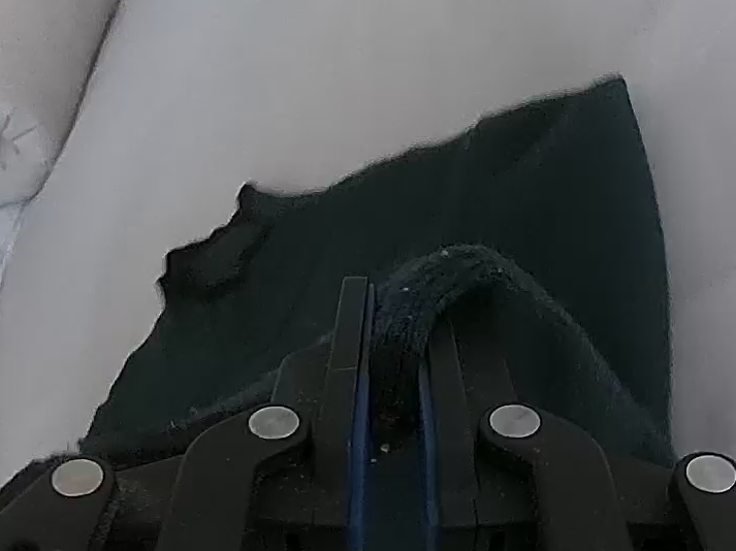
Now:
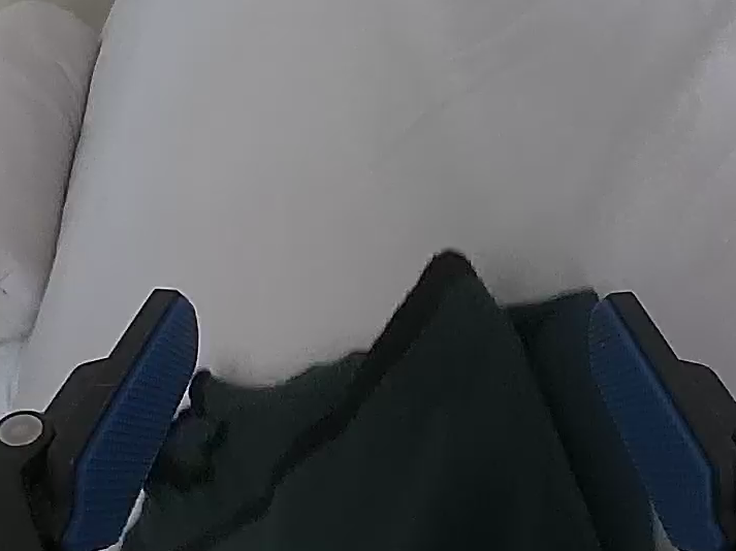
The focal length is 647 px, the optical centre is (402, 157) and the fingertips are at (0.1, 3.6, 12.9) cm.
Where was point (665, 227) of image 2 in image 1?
[687, 41]
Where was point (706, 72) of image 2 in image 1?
out of view
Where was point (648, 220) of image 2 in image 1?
[675, 36]
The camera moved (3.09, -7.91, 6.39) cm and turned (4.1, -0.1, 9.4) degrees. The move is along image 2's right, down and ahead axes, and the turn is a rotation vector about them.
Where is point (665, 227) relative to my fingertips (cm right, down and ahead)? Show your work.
In image 1: (687, 41)
Lens distortion: too large to triangulate
Estimated depth ≈ 21.5 cm
Right of the camera ≈ 9.3 cm
Down from the camera ≈ 2.5 cm
Offset = (right, down, depth) − fingertips = (9.3, 2.5, 21.5) − (0.1, 3.6, 12.9) = (9.2, -1.1, 8.6) cm
Between the fingers? no
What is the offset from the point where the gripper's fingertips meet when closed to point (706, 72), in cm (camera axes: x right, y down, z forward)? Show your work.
In image 1: out of view, so can't triangulate
Estimated depth ≈ 21.6 cm
Right of the camera ≈ 11.1 cm
Down from the camera ≈ -3.1 cm
Offset = (right, down, depth) − fingertips = (11.1, -3.1, 21.6) − (0.1, 3.6, 12.9) = (11.0, -6.7, 8.7) cm
Between the fingers? no
